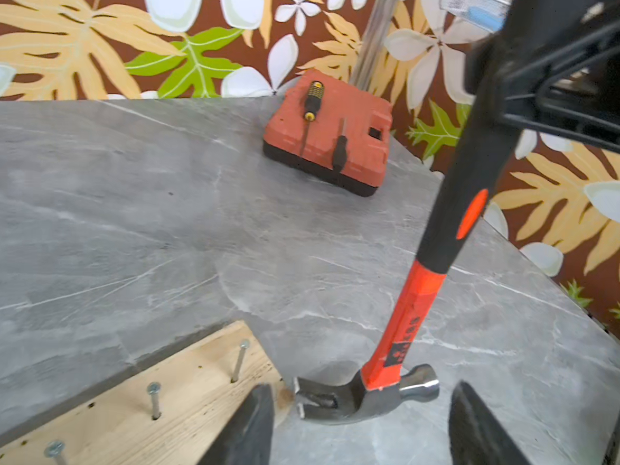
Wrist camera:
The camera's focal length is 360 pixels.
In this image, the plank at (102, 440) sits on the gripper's left.
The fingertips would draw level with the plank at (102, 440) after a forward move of 7.1cm.
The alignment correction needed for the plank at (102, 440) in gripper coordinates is 15.8cm left and 13.1cm down.
